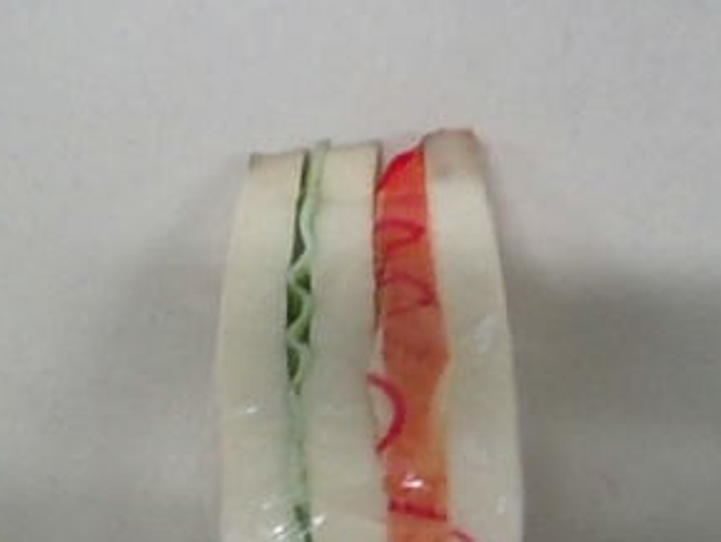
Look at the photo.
From where this photo was taken, how far away is point (91,173)? Use a full sentence.

The estimated depth of point (91,173) from the camera is 0.205 meters.

From where this photo was taken, how far away is point (585,218)? Use a full sentence.

The estimated depth of point (585,218) from the camera is 0.201 meters.

From where this photo was taken, how far away is point (617,333)? Use a full sentence.

The estimated depth of point (617,333) from the camera is 0.204 meters.

From where this photo was taken, how far away is point (382,136)? Use a full sentence.

The estimated depth of point (382,136) from the camera is 0.201 meters.

From where this photo was taken, how far away is point (522,41)? Use a full sentence.

The estimated depth of point (522,41) from the camera is 0.196 meters.

From where this photo was taken, how far away is point (68,295)? Use a full sentence.

The estimated depth of point (68,295) from the camera is 0.210 meters.

For this image, determine the depth of point (348,248). Use a full sentence.

Point (348,248) has a depth from the camera of 0.178 meters.

Tell me the distance between point (382,136) and point (348,248). Use a full sentence.

The segment joining point (382,136) and point (348,248) has a length of 0.033 meters.

